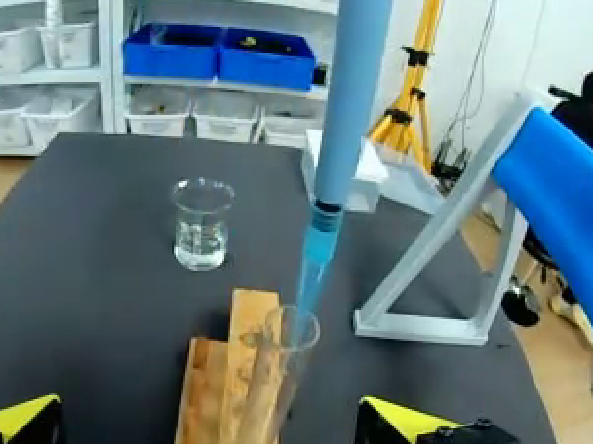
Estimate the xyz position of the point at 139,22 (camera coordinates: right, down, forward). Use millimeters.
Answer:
(-790, -1105, 1926)

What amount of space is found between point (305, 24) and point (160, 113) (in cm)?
95.0

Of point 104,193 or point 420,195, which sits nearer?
point 104,193

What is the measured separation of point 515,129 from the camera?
0.284m

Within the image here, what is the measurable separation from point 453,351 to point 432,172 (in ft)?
7.647

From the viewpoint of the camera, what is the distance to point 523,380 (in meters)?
0.397

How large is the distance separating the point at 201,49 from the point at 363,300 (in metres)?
1.480

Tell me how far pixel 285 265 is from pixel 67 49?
70.36 inches

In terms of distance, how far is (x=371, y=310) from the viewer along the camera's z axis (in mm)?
406

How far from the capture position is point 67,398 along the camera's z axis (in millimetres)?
283

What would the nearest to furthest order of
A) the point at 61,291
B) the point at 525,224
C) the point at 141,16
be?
1. the point at 525,224
2. the point at 61,291
3. the point at 141,16

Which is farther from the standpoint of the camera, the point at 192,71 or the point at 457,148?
the point at 457,148

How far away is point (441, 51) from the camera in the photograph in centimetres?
220.4

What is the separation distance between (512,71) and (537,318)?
1.561 meters

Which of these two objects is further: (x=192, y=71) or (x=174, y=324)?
(x=192, y=71)

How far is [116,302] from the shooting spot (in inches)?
15.00

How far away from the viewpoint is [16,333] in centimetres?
31.8

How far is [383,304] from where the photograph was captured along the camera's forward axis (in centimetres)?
39.8

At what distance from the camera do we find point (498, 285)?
38.4 cm

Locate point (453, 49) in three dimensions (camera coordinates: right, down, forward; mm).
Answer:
(976, -1026, 2196)

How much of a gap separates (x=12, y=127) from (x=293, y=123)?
146.6cm

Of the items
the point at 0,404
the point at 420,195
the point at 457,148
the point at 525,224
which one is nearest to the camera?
the point at 0,404

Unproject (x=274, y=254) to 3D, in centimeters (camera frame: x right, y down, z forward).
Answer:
(-2.7, 3.8, 49.3)
